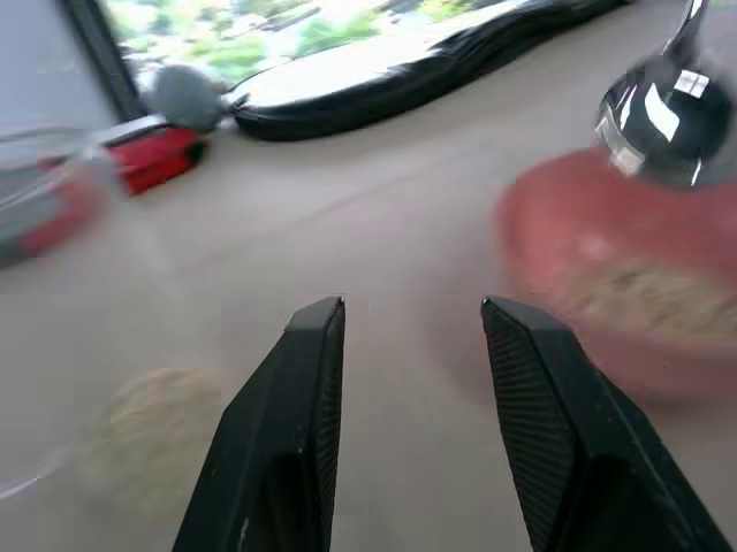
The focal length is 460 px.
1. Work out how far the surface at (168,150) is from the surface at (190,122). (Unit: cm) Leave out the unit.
6.6
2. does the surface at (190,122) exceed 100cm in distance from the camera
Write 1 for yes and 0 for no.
0
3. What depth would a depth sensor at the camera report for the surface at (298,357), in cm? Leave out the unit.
7.2
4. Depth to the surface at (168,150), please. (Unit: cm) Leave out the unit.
35.4
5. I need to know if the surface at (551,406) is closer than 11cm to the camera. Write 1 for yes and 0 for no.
1
